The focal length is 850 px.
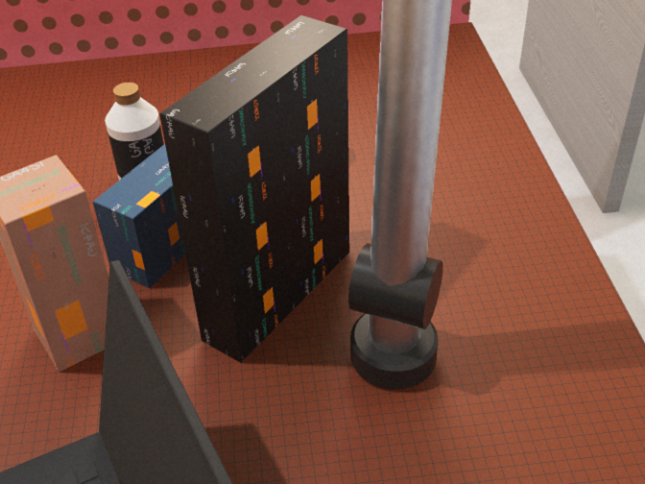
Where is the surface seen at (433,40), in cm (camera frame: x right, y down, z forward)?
(8.0, -14.5, 61.9)

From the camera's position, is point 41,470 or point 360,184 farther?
point 360,184

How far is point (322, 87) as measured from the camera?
2.584ft

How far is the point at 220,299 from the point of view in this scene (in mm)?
807

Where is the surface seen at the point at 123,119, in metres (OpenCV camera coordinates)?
(-0.238, -0.146, 1.007)

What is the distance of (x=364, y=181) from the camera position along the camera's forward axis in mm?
1072

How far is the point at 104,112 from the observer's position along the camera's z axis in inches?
47.55

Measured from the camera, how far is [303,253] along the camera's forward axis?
88.0cm

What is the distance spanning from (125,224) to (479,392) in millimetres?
397

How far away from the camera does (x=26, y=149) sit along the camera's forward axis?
1147 millimetres

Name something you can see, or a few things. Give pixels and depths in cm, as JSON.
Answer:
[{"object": "bottle", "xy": [131, 129], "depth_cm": 100.8}, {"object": "box", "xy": [263, 181], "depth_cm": 76.4}]

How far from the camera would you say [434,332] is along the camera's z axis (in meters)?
0.835

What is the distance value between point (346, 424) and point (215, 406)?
0.419 ft

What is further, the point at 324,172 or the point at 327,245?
the point at 327,245

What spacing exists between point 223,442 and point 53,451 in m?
0.155

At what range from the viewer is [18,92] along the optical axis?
125.7 centimetres

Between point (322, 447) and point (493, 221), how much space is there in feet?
1.214
